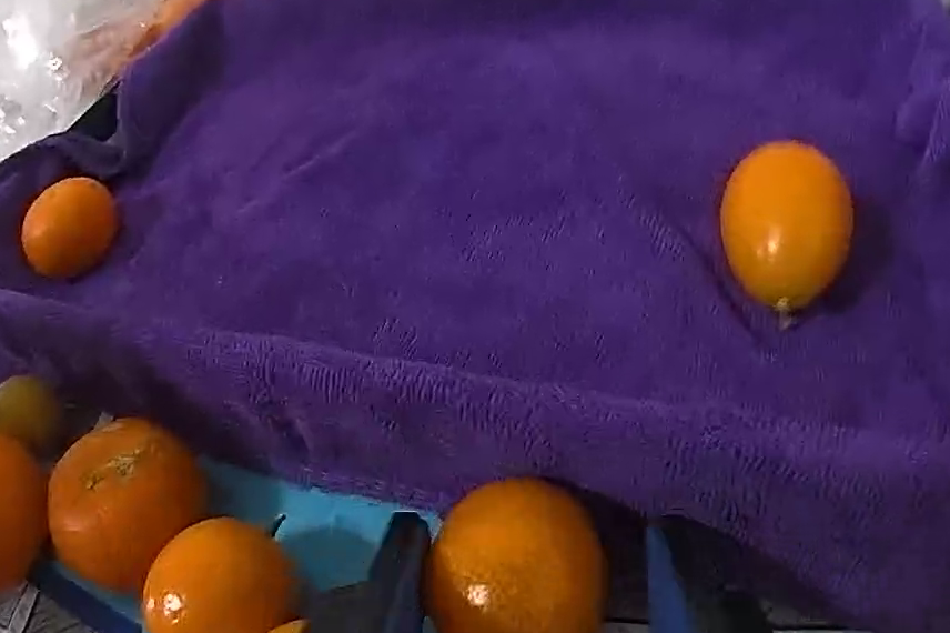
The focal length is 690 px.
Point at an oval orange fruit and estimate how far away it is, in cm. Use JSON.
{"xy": [786, 202], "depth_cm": 14.0}
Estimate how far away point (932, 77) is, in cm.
16.3
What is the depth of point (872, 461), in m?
0.093
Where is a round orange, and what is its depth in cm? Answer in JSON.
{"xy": [70, 222], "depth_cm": 19.7}
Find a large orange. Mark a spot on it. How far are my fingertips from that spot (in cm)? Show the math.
Where the fingertips would meet: pixel (542, 546), depth ≈ 12.9 cm
Large orange: pixel (514, 568), depth ≈ 9.9 cm
Ahead = object depth - fingertip depth = 9.9 - 12.9 = -3.0 cm
Right of the fingertips ≈ -0.4 cm
Down from the fingertips ≈ -0.5 cm
Total distance = sqrt(ahead^2 + right^2 + down^2) = sqrt((-3.0)^2 + (-0.4)^2 + (-0.5)^2) = 3.1 cm
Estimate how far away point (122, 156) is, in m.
0.236
